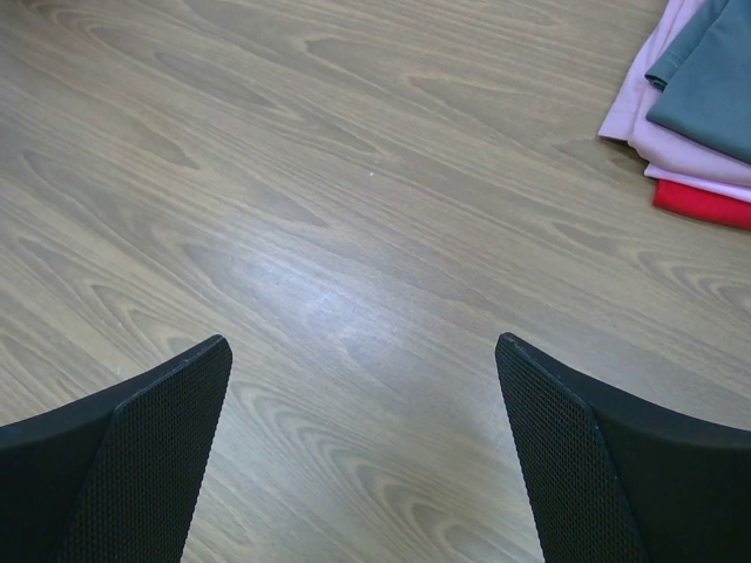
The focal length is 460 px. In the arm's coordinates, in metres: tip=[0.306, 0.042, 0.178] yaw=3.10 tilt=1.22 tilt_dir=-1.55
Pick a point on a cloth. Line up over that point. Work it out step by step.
Cloth: at (702, 104)
Spot straight below the gripper: (413, 398)
Gap right in the image ≈ 0.188 m
Gap up in the image ≈ 0.165 m
Image right, in the arm's axes = (cos(yaw), sin(yaw)) = (cos(3.10), sin(3.10)) = (-0.999, 0.042)
Image up, in the arm's axes = (-sin(yaw), cos(yaw)) = (-0.042, -0.999)
Move = gap right * image right + gap up * image up = 0.188 * (-0.999, 0.042) + 0.165 * (-0.042, -0.999) = (-0.195, -0.157) m
Goal = tip + move = (0.306, 0.042) + (-0.195, -0.157) = (0.111, -0.115) m
Length of the move = sqrt((-0.195)^2 + (-0.157)^2) = 0.250 m
Lined up to begin with (within 0.02 m)? 0.250 >= 0.02, so no
